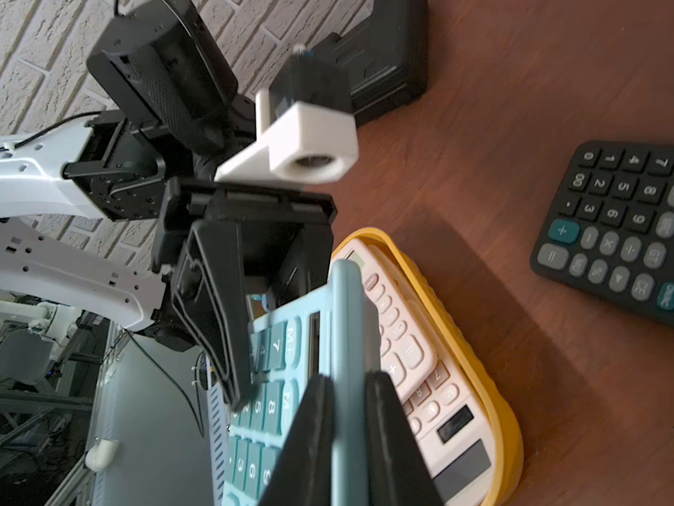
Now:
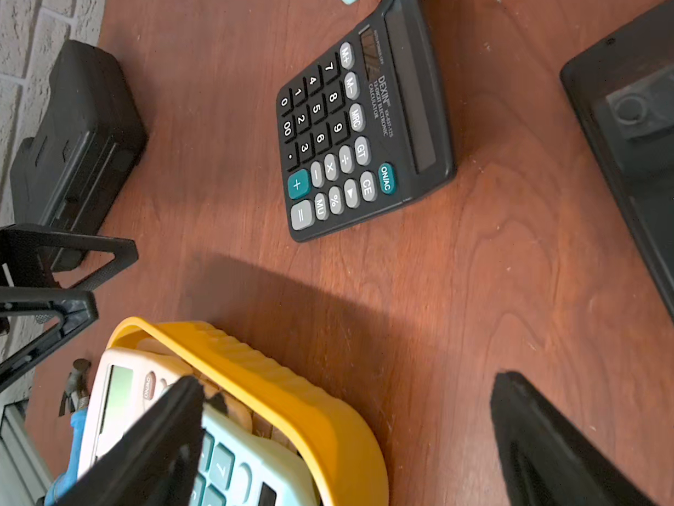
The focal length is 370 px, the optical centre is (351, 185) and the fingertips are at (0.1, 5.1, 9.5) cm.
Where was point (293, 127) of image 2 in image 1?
[586, 182]
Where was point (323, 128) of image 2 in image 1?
[621, 208]
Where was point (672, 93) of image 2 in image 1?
out of view
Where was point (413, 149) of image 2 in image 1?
out of view
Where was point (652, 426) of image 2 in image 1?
out of view
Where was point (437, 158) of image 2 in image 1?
out of view
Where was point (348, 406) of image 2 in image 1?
[512, 412]
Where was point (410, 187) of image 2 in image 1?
out of view
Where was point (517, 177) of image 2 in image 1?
out of view
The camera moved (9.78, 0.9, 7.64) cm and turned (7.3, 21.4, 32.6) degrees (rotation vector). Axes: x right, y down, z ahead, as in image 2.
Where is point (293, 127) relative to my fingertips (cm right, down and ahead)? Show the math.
In image 1: (586, 182)
Lens distortion: small
Corrected for the turn = (586, 182) rotated by (-7.3, -21.4, -32.6) degrees = (408, 151)
Shift in x = 408 - 293 = 115 px
Pixels from centre = 408 - 351 = 57 px
Depth = (focal length × move right - pixels from centre × move ahead) / shift = (370 × 9.78 - 57 × 7.64) / 115 = (3618.6 - 435.48) / 115 = 3183.12 / 115 = 27.7 cm
Right of the camera ≈ -4.3 cm
Down from the camera ≈ -4.1 cm
Offset = (right, down, depth) - fingertips = (-4.3, -4.1, 27.7) - (0.1, 5.1, 9.5) = (-4.4, -9.2, 18.2) cm
Between the fingers? no
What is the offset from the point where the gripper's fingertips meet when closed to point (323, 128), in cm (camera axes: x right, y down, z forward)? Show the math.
In image 1: (621, 208)
Lens distortion: small
Corrected for the turn = (621, 208) rotated by (-7.3, -21.4, -32.6) degrees = (441, 156)
Shift in x = 441 - 323 = 118 px
Pixels from centre = 441 - 351 = 90 px
Depth = (focal length × move right - pixels from centre × move ahead) / shift = (370 × 9.78 - 90 × 7.64) / 118 = (3618.6 - 687.6) / 118 = 2931 / 118 = 24.8 cm
Right of the camera ≈ -1.9 cm
Down from the camera ≈ -3.6 cm
Offset = (right, down, depth) - fingertips = (-1.9, -3.6, 24.8) - (0.1, 5.1, 9.5) = (-2.0, -8.7, 15.3) cm
Between the fingers? no
